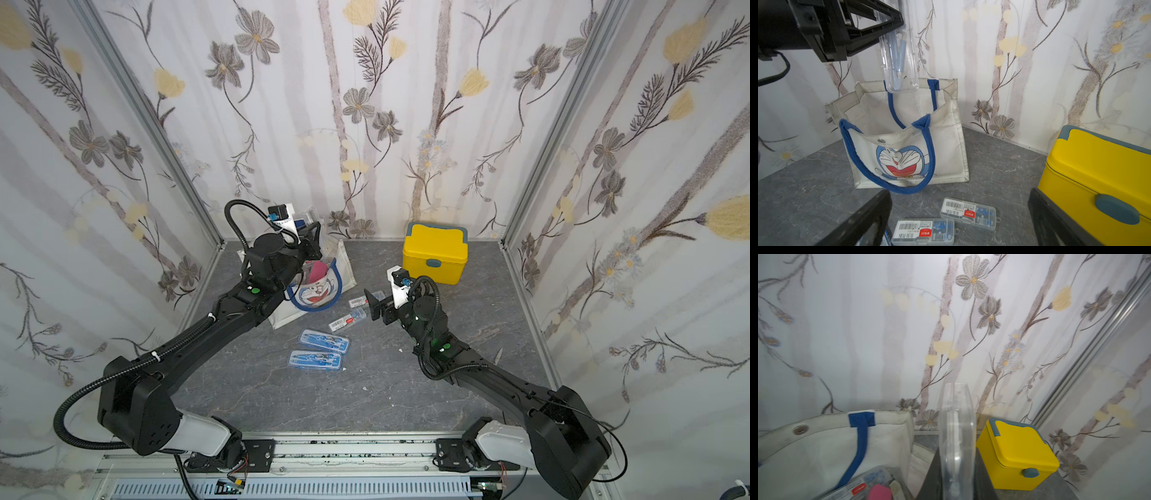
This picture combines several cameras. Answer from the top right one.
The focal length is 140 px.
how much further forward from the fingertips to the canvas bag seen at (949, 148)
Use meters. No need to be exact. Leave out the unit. 0.21
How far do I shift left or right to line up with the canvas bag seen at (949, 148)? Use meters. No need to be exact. 0.02 left
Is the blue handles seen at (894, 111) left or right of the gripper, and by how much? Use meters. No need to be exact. 0.20 left
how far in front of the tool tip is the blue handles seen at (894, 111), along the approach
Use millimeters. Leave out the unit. 332
